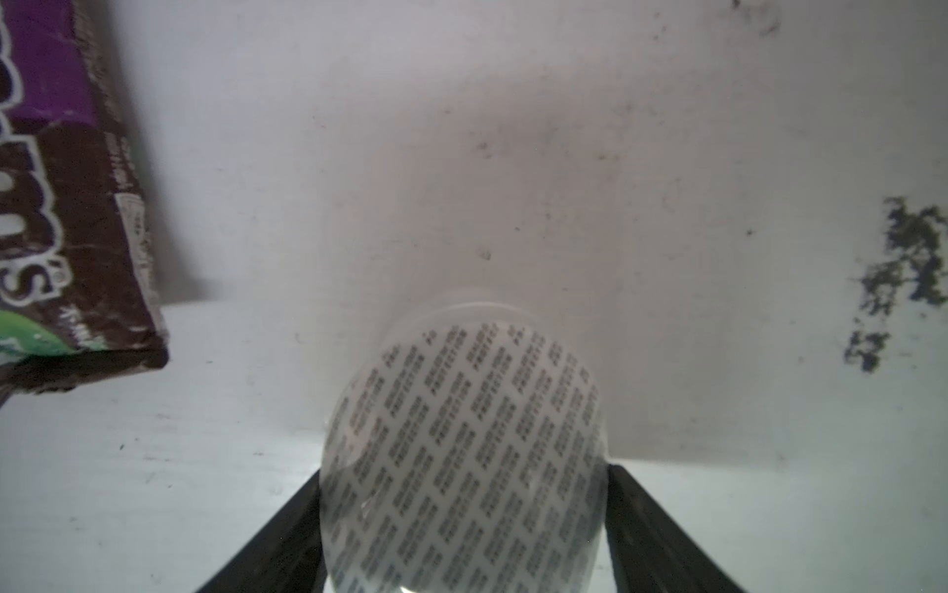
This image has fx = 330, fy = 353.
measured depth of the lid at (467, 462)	7 cm
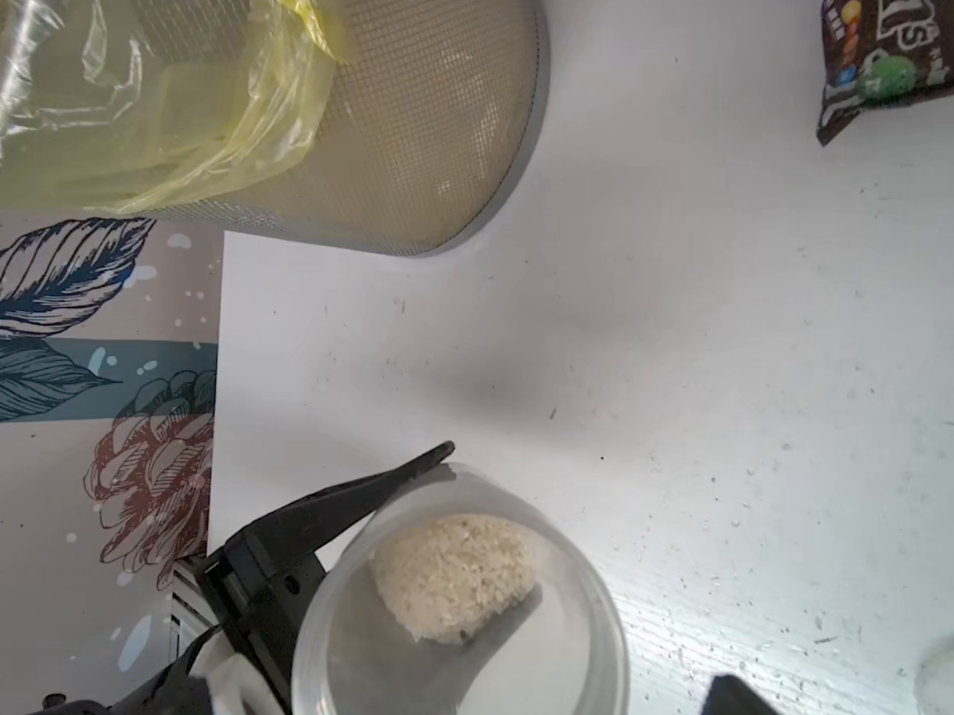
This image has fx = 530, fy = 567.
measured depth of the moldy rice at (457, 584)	19 cm
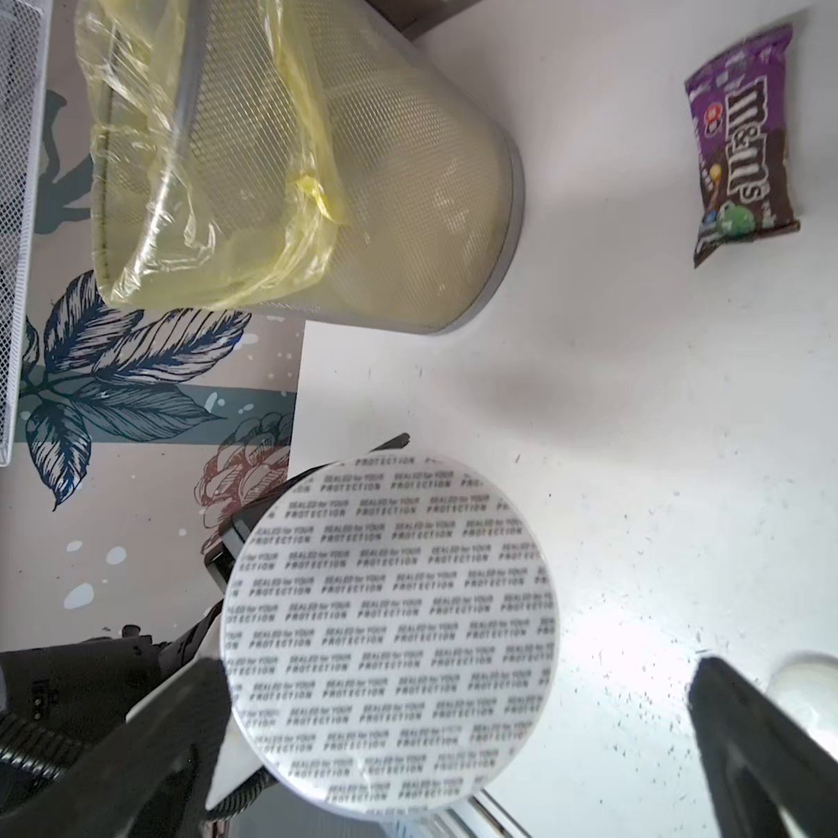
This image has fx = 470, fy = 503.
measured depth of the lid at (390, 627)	12 cm
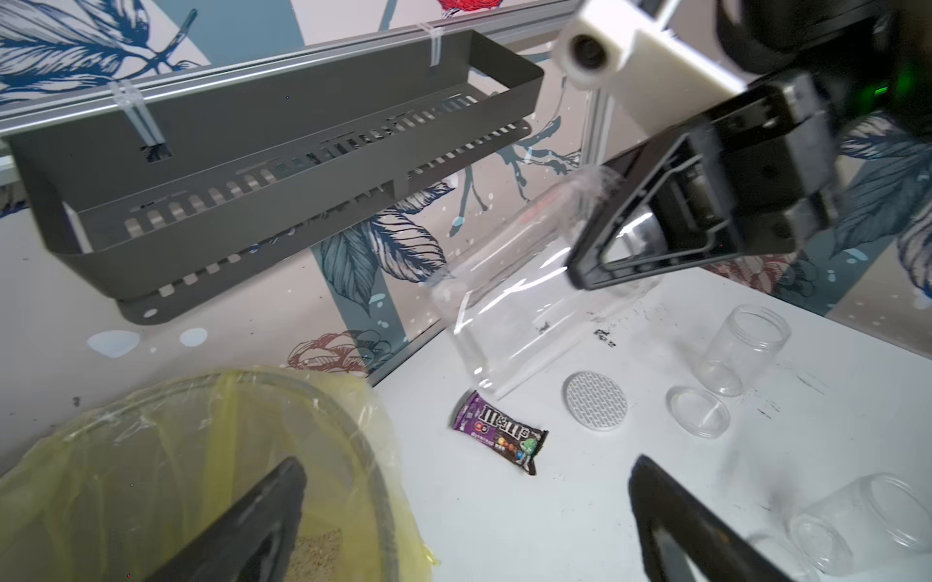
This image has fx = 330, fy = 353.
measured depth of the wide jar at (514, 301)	16 cm
